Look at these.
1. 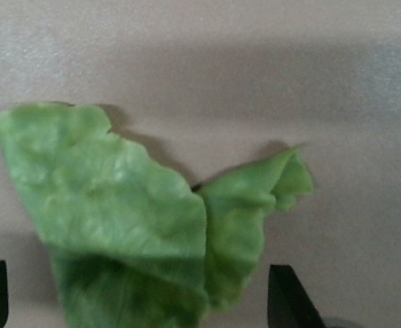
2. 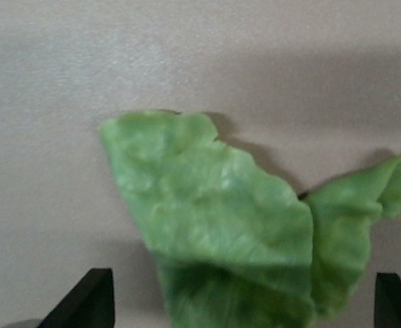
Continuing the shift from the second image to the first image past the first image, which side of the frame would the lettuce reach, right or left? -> Left
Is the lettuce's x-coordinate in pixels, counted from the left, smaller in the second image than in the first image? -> No
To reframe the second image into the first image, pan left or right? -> Right
